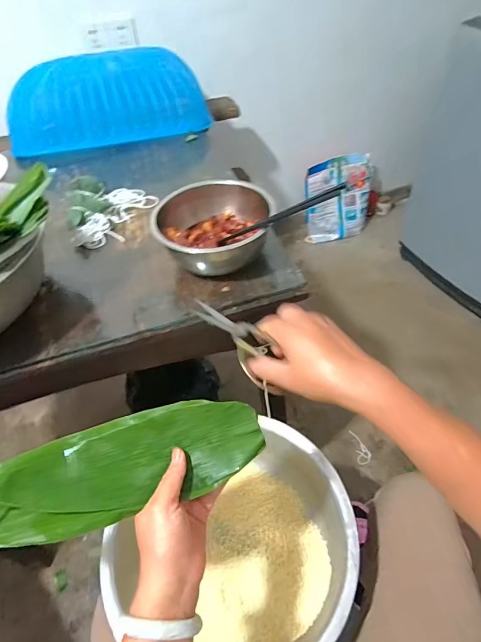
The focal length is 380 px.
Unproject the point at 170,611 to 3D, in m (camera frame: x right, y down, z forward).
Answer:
(-0.060, 0.252, 0.330)

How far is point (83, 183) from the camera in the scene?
2.398 ft

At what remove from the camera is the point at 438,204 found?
6.296 ft

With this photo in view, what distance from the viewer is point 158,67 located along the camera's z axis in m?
0.905

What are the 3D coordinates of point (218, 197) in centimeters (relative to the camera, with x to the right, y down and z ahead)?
(-3.6, -20.4, 62.9)

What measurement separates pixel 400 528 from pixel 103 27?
1.536 meters

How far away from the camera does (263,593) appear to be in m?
0.558

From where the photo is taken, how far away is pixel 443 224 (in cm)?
193.2

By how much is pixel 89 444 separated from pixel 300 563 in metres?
0.390

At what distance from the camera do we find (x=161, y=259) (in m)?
0.646

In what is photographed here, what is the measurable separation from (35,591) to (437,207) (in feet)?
7.282

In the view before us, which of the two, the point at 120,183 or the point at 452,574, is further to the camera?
the point at 120,183

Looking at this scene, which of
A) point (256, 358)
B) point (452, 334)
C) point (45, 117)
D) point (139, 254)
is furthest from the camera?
point (452, 334)

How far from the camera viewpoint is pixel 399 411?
334 mm

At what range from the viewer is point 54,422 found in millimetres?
1350

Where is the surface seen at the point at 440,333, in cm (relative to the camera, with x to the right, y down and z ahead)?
(81.9, 5.0, 156.2)

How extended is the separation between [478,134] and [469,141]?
0.050 m

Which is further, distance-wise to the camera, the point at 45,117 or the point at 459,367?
the point at 459,367

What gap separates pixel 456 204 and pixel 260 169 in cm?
96.3

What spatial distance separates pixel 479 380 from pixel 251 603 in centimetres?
110.0

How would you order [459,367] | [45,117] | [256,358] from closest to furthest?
[256,358] < [45,117] < [459,367]

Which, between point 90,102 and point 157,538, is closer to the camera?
point 157,538

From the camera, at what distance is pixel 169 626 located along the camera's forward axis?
1.052 ft
